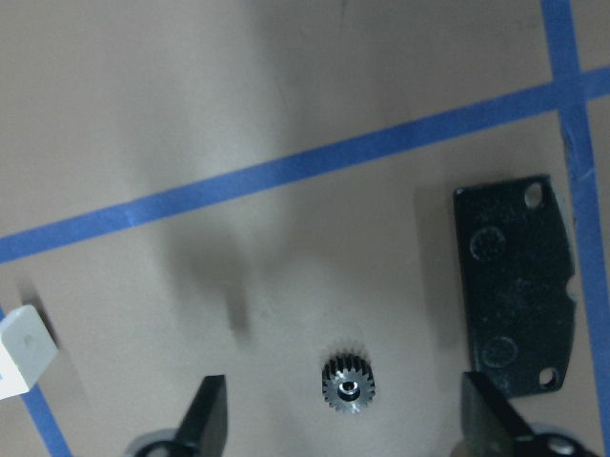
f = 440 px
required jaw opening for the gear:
0.8 in
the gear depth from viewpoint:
7.1 in
